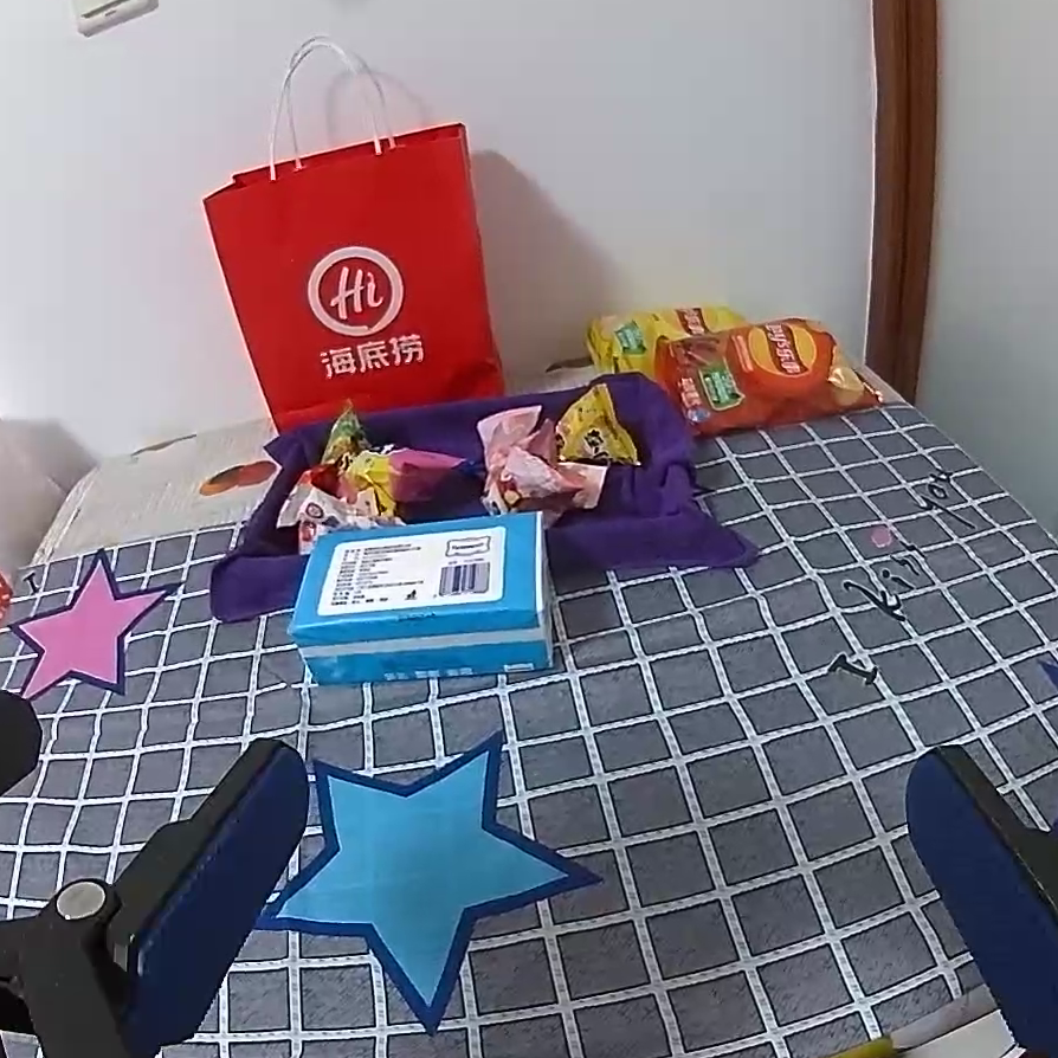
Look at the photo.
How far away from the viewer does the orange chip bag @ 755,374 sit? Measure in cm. 62.6 centimetres
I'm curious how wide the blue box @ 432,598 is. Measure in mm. 98 millimetres
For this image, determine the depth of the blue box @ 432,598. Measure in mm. 414 millimetres
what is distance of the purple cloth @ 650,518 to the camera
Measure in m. 0.489 metres
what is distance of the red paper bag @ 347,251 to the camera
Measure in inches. 21.7 inches
